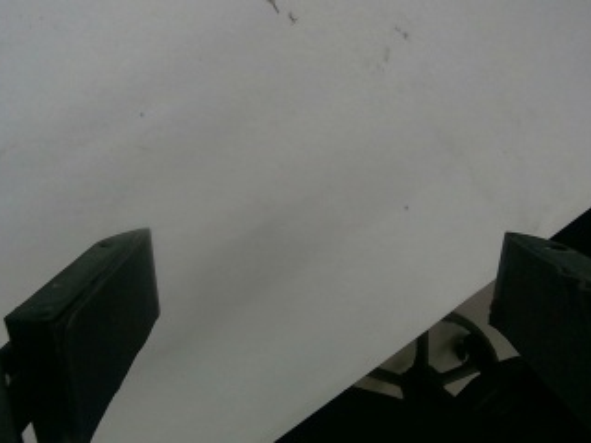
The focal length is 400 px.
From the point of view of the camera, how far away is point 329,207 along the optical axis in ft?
0.60

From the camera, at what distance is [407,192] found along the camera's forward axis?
0.19 metres

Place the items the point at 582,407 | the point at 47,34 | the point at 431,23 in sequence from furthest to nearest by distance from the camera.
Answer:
the point at 431,23 → the point at 47,34 → the point at 582,407

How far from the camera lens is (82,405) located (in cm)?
6.3

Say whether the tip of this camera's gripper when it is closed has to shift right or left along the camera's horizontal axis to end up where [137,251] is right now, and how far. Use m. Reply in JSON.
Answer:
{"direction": "left", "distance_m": 0.040}

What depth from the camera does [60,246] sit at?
0.16 meters

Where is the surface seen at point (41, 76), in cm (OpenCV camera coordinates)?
(-10.4, -6.0, 16.0)

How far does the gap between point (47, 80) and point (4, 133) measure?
2.8 cm

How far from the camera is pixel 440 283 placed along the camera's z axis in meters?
0.19

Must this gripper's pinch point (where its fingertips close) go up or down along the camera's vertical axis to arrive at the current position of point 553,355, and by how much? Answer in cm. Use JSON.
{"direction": "down", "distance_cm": 1.8}

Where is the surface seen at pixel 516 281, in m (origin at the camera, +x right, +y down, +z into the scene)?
(0.048, 0.013, 0.088)

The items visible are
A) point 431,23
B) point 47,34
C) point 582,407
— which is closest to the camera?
point 582,407

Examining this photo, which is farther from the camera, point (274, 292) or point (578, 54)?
point (578, 54)

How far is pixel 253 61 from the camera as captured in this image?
17.5cm

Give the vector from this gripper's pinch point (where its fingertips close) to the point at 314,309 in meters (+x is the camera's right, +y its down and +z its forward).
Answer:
(0.003, 0.032, 0.069)

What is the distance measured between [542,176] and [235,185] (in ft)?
0.49

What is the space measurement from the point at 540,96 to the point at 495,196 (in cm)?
5.5

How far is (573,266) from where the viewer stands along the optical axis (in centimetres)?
7.7

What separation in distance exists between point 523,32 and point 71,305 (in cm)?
22.6

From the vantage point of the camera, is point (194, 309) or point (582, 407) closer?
point (582, 407)

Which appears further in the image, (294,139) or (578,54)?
(578,54)

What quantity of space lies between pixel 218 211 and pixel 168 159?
31 millimetres

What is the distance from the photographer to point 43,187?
162 mm

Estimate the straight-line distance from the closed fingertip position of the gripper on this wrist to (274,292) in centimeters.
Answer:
7.2

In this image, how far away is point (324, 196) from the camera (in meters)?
0.18

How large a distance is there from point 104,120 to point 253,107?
0.06 m

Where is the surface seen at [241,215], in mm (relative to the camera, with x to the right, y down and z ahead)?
(-24, -3, 176)
